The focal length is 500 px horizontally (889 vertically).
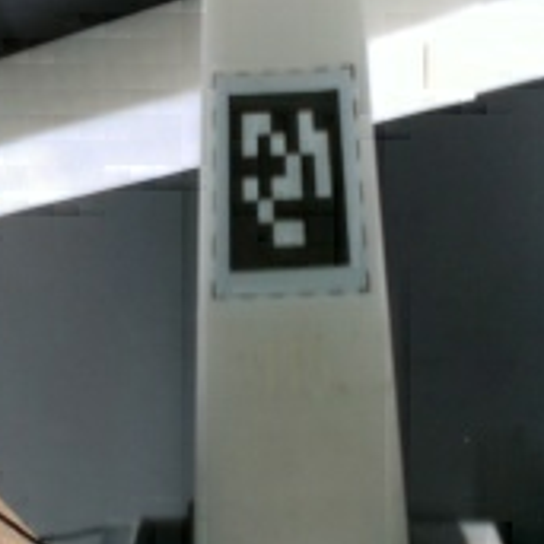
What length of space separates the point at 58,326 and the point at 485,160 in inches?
9.38

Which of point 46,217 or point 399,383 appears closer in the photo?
point 46,217

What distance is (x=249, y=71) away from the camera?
0.079 metres

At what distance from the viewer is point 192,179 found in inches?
9.28

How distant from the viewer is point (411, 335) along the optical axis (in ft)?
0.946

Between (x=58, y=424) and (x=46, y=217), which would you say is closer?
(x=46, y=217)

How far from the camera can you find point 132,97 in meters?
0.177

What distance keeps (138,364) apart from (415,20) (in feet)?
0.719

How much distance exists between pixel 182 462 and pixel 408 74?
0.272 meters

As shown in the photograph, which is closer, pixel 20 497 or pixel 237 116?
pixel 237 116

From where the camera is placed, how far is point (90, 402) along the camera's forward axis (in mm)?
342

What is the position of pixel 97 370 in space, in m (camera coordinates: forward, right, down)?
(0.322, -0.113, 0.036)

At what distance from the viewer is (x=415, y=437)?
0.345 metres

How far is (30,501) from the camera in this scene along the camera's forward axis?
1.413ft

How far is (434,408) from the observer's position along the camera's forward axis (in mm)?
326

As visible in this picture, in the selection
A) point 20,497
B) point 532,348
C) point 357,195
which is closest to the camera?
point 357,195

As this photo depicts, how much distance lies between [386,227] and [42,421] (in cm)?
25.8

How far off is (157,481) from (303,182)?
0.354m

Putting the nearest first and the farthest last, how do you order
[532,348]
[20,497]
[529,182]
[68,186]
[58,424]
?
1. [68,186]
2. [529,182]
3. [532,348]
4. [58,424]
5. [20,497]

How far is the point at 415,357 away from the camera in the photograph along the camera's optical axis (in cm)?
29.9

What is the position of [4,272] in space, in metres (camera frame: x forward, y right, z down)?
(0.276, -0.147, 0.000)

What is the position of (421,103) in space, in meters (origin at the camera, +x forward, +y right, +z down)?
(0.169, 0.050, -0.032)

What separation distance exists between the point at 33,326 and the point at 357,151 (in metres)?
0.275
